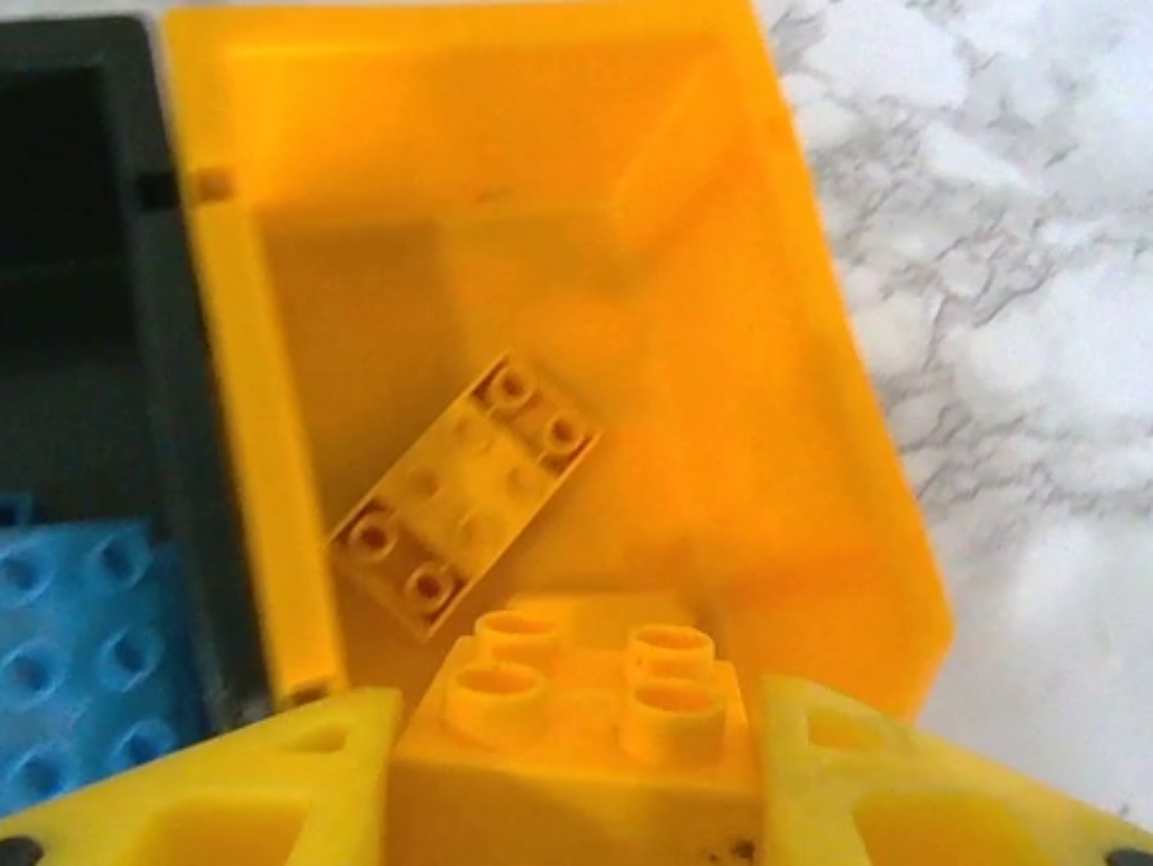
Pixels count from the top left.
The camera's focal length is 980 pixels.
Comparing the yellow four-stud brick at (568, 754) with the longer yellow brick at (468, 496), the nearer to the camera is the yellow four-stud brick.
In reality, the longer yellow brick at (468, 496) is 3.2 cm wide.
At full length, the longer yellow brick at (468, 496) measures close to 6.3 cm.
